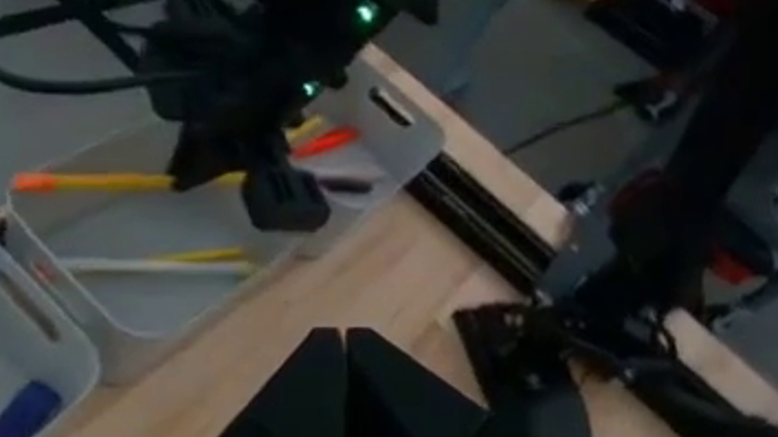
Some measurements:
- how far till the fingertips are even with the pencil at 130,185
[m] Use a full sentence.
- The approach-axis offset between the TCP and the pencil at 130,185 is 0.403 m.
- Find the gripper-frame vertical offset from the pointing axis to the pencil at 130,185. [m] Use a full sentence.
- The TCP, moving up or down in the gripper's own frame to center on the pencil at 130,185, needs to go 0.080 m down.
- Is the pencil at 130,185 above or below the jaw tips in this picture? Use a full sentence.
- The pencil at 130,185 appears above the jaw tips in the picture.
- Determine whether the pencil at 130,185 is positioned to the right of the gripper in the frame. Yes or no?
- No
